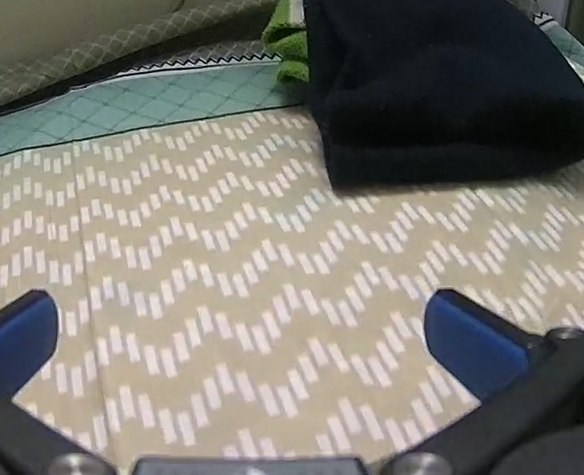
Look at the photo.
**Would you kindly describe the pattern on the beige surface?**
It has rows of short white dashes arranged in zigzag waves.

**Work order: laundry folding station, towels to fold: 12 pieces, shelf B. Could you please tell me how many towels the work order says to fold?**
12 pieces

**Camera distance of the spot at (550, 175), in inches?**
13.6

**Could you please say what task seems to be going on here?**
Handling or folding fabric items

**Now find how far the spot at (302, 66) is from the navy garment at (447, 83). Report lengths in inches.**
4.4

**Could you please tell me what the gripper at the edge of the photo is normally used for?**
It is normally used for grasping and moving objects.

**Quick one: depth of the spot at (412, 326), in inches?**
10.2

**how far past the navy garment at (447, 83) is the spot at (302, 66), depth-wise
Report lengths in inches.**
2.3

